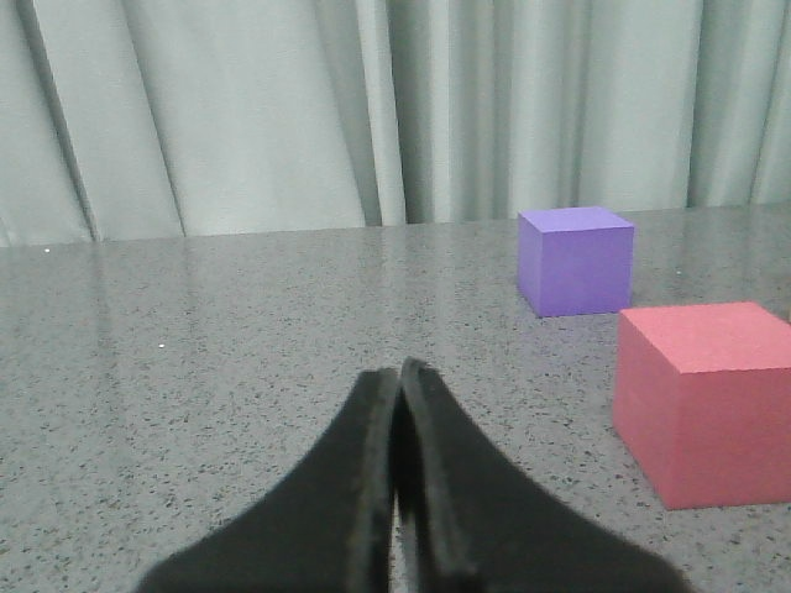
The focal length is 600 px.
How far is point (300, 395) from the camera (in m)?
0.328
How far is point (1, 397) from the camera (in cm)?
34.7
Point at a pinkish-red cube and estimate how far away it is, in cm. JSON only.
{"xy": [711, 400], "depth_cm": 21.7}
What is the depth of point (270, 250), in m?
0.596
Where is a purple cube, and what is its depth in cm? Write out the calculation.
Position in the image: (575, 260)
Endpoints: (517, 261), (632, 261)
Span in pixels = 632 - 517 = 115 px
Actual span ≈ 8.1 cm
Depth = focal length × actual span / span in pixels = 600 × 8.1 / 115 = 42.3 cm
